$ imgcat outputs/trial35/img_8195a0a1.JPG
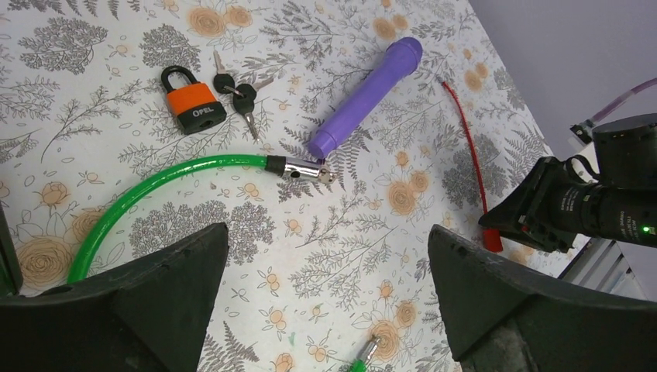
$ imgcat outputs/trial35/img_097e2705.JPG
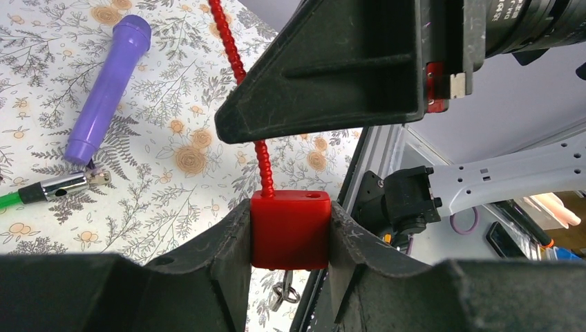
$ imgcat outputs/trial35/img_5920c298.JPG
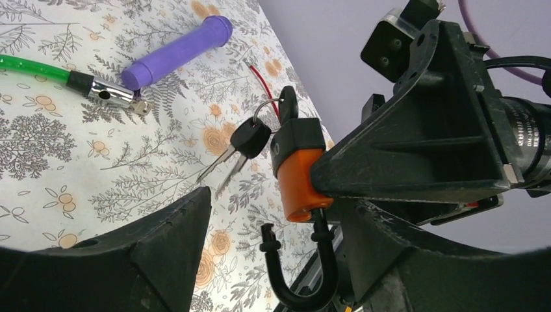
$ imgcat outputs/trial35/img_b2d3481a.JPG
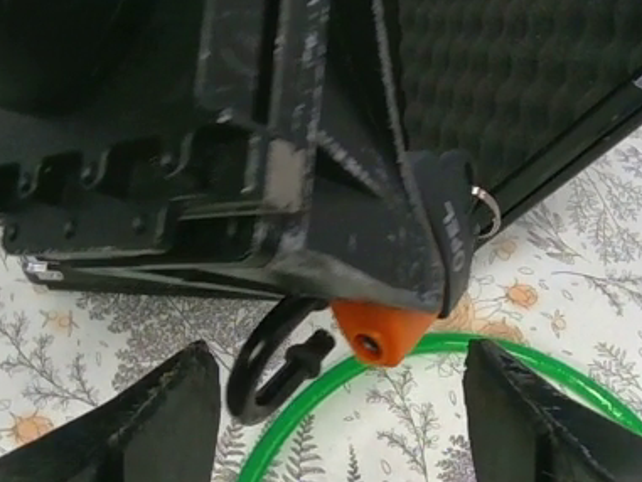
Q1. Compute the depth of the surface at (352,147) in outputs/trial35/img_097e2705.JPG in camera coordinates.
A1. About 59.9 centimetres.

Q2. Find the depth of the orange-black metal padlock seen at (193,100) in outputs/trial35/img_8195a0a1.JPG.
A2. About 32.6 centimetres.

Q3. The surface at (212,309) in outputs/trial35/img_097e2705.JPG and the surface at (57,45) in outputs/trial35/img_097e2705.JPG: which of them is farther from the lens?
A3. The surface at (57,45) in outputs/trial35/img_097e2705.JPG.

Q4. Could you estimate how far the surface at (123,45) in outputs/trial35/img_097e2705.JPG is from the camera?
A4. About 39.9 centimetres.

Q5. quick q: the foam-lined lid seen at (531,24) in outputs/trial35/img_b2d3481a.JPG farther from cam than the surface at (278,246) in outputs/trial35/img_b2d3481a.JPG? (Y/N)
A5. Y.

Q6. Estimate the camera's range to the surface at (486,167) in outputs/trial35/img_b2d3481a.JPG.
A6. About 38.7 centimetres.

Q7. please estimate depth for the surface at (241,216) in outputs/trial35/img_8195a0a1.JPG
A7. About 33.8 centimetres.

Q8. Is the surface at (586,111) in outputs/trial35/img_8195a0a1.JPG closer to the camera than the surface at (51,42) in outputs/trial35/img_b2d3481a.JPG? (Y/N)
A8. N.

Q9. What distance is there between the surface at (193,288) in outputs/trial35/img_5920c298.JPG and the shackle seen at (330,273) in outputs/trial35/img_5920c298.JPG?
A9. About 6.1 centimetres.

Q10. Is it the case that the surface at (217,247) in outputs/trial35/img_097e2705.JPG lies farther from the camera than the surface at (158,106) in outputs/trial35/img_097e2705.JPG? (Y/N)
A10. N.

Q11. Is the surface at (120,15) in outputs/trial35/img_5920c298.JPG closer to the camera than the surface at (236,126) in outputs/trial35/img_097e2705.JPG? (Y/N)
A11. N.

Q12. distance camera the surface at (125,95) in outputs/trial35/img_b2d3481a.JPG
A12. About 11.2 centimetres.

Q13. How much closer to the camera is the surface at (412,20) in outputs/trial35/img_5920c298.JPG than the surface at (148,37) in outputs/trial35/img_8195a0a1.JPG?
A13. 14.4 centimetres.

